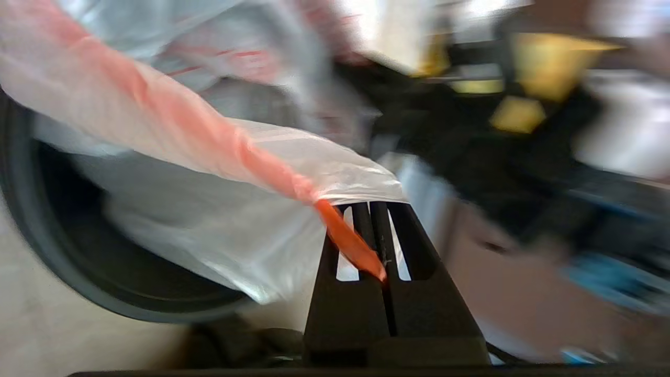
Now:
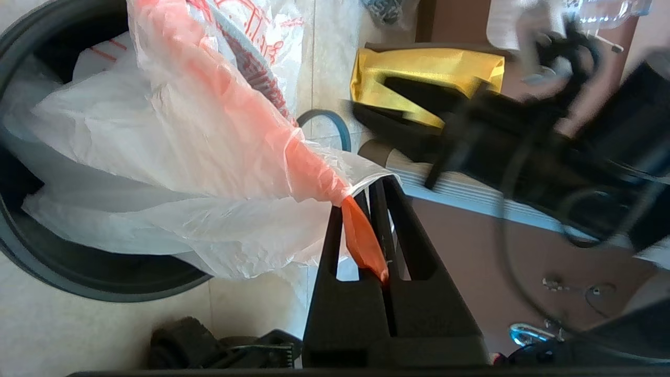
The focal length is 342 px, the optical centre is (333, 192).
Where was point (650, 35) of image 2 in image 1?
out of view
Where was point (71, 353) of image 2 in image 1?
[110, 332]
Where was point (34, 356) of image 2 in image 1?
[75, 332]
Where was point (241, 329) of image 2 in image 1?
[276, 316]
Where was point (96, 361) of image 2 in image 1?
[133, 340]
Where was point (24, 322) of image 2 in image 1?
[66, 299]
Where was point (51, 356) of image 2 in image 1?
[91, 333]
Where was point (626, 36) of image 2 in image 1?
out of view
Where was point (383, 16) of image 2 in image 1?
out of view
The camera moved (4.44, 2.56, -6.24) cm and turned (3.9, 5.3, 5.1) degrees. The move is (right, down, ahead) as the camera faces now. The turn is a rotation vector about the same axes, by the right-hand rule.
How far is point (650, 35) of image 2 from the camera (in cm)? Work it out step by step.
In image 1: out of view, so can't triangulate
Depth ≈ 77.4 cm
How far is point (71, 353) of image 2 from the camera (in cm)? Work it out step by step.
In image 1: (110, 332)
Lens distortion: small
Corrected for the turn = (110, 332) rotated by (-3.9, -5.3, -5.1) degrees = (69, 394)
Disparity in y = 394 − 353 = 41 px
Pixels from centre = 394 − 192 = 202 px
Depth = (focal length × move down − pixels from centre × move ahead) / disparity = (342 × 2.56 − 202 × (-6.24)) / 41 = (875.52 − (-1260.48)) / 41 = 2136 / 41 = 52.1 cm
